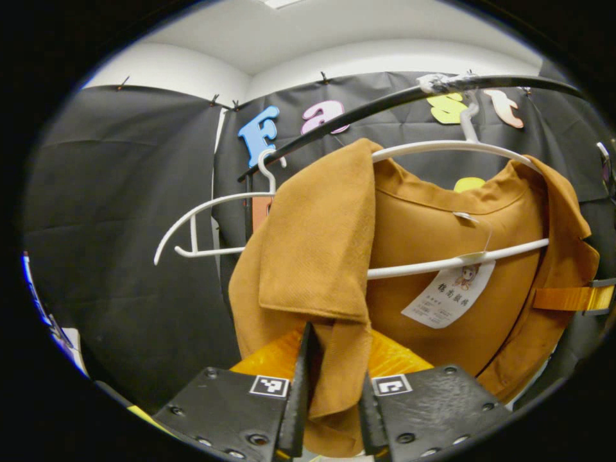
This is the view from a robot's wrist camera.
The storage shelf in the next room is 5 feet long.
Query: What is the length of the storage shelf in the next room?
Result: 5 feet
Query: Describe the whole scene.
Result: A mustard-brown garment hangs on a white hanger from a dark rail, with another white hanger beside it. A black two-jawed gripper reaches in from the bottom and is at the garment's front edge. Colorful letters decorate the dark backdrop behind.
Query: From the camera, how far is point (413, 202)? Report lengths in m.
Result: Depth: 0.128 m.
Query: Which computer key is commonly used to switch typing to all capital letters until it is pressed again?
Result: Caps Lock
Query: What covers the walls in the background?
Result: The walls are covered with black fabric.
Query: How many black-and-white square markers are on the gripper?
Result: Two
